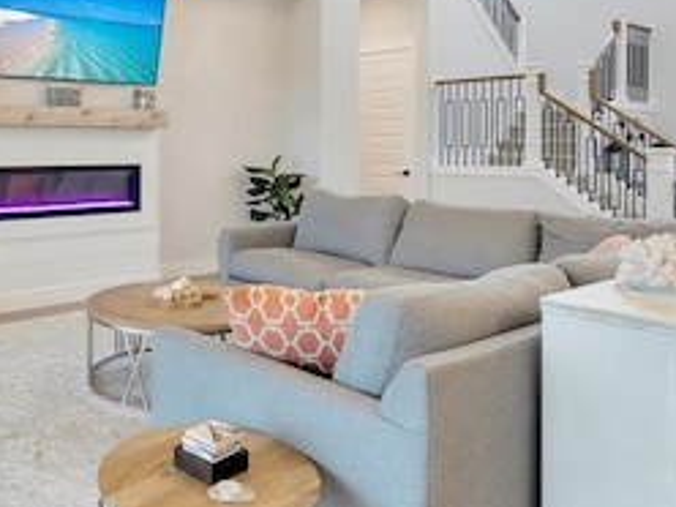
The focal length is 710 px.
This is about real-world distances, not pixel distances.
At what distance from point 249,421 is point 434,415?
55 centimetres

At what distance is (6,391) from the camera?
11.0ft

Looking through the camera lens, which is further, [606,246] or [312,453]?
[606,246]

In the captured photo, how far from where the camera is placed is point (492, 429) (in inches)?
72.7

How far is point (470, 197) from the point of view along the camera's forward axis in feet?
26.3

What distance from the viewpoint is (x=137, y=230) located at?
18.4ft

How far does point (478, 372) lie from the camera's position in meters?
1.78

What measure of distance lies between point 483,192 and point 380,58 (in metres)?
2.01

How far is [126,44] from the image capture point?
524 centimetres

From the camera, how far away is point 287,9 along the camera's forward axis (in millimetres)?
7033

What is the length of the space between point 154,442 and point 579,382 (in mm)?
1013

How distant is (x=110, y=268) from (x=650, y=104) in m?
6.99

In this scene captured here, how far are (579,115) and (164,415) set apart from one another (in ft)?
20.0

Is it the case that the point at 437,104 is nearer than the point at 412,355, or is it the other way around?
the point at 412,355

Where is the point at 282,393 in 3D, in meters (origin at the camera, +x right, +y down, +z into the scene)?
(-0.16, 0.35, 1.90)

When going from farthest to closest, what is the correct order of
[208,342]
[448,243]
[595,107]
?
[595,107] → [448,243] → [208,342]

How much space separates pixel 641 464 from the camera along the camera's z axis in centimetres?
182

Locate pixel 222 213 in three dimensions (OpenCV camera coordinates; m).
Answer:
(-1.15, -0.39, 6.84)

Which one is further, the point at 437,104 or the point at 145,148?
the point at 437,104

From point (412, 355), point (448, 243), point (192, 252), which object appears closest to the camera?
point (412, 355)

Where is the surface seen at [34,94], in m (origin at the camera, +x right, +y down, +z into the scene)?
(-2.24, -1.16, 4.81)

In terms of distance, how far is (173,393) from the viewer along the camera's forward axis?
7.26 feet

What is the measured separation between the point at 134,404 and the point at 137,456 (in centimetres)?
167
